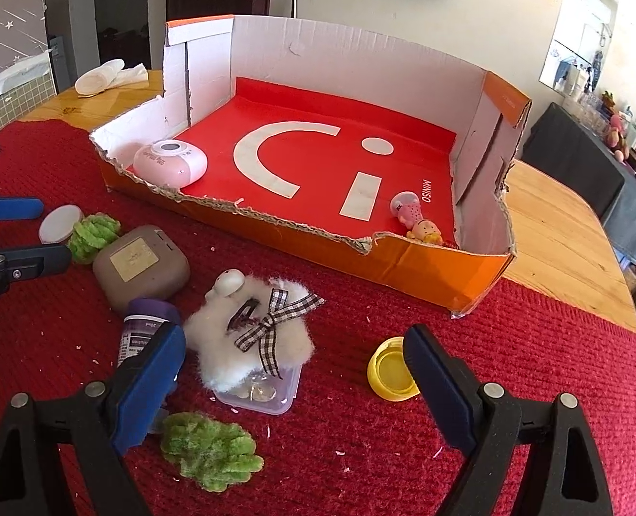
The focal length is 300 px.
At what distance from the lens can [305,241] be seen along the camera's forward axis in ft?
0.48

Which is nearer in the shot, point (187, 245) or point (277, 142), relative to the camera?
point (187, 245)

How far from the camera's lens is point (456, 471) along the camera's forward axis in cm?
10.5

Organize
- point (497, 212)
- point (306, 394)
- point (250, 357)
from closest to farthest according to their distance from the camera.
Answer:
1. point (250, 357)
2. point (306, 394)
3. point (497, 212)

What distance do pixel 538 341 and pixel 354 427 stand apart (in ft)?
0.46

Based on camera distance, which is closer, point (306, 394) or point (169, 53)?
point (306, 394)

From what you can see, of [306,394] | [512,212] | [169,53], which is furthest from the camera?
[512,212]

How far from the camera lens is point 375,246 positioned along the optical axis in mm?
120

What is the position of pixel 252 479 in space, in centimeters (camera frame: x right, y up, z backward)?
(-2.4, -9.1, -9.6)

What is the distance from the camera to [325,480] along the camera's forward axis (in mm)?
100

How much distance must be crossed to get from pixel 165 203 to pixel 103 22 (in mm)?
3258

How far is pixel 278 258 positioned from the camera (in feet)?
0.57

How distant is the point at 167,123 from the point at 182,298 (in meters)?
0.18

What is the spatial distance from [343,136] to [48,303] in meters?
0.28

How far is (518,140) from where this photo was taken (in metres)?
0.14

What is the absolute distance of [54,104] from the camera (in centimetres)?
31.7

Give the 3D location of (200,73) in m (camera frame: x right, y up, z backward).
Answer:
(-0.114, 0.183, -0.240)

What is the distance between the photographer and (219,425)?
95mm

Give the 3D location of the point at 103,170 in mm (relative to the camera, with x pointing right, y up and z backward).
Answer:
(-157, 64, -173)

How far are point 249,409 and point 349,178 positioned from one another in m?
0.18

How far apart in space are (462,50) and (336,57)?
1077 millimetres

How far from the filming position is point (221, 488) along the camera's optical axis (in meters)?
0.08

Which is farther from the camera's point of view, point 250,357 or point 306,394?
point 306,394
